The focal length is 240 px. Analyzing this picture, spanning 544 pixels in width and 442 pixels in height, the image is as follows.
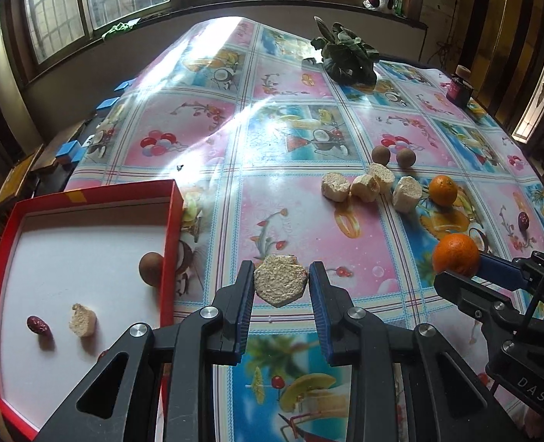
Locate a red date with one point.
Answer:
(38, 325)

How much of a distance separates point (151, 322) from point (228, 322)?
0.356ft

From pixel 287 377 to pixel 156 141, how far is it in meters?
0.280

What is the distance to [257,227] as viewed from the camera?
0.653 feet

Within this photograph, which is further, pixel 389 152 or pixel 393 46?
pixel 393 46

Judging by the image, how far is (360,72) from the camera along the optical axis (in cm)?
35.8

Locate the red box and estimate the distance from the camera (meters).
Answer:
(171,231), 0.166 meters

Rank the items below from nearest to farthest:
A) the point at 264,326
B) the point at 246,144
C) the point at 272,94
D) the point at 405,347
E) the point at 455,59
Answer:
the point at 405,347
the point at 264,326
the point at 246,144
the point at 272,94
the point at 455,59

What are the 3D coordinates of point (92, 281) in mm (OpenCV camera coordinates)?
(-157, 54, 159)

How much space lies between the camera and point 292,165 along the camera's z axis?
0.783 feet

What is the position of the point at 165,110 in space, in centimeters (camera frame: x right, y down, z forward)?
(-14.5, -14.7, 27.1)

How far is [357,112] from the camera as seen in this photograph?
30.0 centimetres

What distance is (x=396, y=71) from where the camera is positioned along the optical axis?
43.3 centimetres

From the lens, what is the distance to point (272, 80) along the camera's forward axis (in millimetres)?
349

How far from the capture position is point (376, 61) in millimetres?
368

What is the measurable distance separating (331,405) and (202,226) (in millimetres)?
175

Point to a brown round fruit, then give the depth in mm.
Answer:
(151, 269), 149 mm

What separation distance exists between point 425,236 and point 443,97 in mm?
416

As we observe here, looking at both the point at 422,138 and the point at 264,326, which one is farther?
the point at 422,138

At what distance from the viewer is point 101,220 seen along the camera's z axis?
19.4cm
